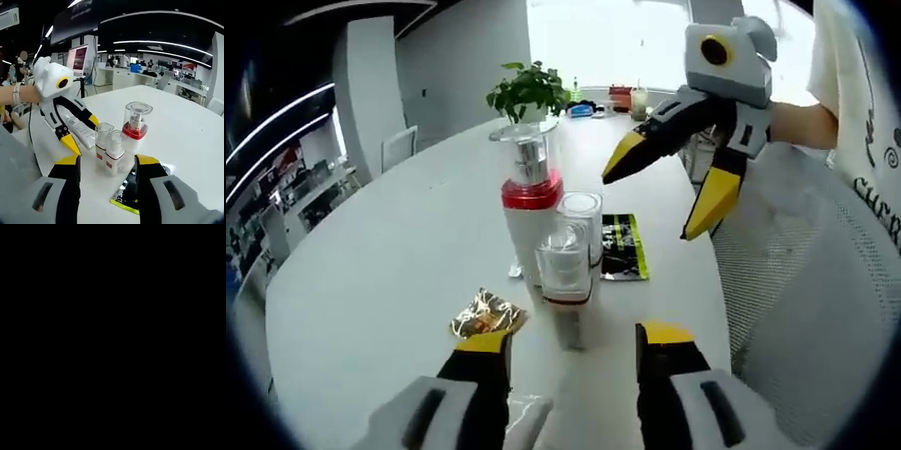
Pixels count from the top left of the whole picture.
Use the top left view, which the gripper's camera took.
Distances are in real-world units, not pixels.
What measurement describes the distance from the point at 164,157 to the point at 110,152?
198 mm

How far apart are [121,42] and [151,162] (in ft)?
18.459

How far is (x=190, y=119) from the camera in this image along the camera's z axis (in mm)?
455

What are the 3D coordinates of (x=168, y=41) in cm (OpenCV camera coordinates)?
(262.3, -322.6, 310.0)

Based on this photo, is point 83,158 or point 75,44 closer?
point 83,158

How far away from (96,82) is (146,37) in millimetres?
3285

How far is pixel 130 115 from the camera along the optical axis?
15.1cm

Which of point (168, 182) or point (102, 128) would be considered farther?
point (102, 128)

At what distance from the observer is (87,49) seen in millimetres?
557

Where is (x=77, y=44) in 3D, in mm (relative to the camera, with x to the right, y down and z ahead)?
(-1419, -2814, 3250)

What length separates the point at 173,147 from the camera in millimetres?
276

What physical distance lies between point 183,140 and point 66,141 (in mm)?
396

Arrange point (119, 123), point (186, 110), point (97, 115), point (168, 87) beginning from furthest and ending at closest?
point (168, 87), point (186, 110), point (97, 115), point (119, 123)

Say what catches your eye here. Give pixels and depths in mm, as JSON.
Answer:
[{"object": "white tube", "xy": [79, 131], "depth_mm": 304}]

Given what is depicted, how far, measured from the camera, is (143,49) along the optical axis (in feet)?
14.915

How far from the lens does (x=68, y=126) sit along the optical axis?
343mm

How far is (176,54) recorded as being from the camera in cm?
374.1

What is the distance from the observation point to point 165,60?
4.198 metres
